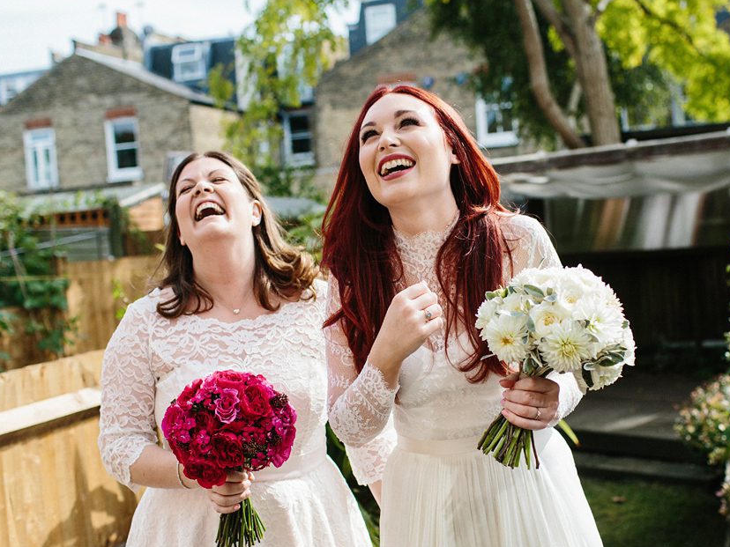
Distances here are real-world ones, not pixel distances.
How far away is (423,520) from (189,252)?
1.26 metres

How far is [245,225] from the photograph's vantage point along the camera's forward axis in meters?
2.40

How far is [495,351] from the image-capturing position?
1.50 metres

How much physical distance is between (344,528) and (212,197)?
1134 mm

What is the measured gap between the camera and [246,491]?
188cm

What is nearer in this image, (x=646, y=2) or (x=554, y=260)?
(x=554, y=260)

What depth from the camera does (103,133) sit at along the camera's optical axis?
21444 mm

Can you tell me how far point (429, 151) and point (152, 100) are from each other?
2062 cm

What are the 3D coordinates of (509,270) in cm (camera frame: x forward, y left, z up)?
(186, -39, 1)

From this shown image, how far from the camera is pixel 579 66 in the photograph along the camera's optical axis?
9981mm

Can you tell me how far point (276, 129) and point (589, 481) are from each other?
8.07 meters

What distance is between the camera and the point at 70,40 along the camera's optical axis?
23348 mm

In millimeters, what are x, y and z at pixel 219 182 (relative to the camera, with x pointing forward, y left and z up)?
(2379, 476, 300)

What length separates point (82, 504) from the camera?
10.7ft

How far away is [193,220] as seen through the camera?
2.32m

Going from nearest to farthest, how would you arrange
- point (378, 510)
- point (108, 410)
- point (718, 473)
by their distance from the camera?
1. point (108, 410)
2. point (378, 510)
3. point (718, 473)

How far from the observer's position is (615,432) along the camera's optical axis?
6.08m

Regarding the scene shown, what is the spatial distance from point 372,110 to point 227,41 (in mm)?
26142

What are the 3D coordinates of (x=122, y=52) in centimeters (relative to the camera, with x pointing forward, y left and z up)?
(2633, 871, 798)

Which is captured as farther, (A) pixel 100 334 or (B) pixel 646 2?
(B) pixel 646 2

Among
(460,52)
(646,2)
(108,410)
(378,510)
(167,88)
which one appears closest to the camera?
(108,410)

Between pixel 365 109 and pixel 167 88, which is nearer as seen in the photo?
pixel 365 109

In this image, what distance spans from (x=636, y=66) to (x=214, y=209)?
13.2m
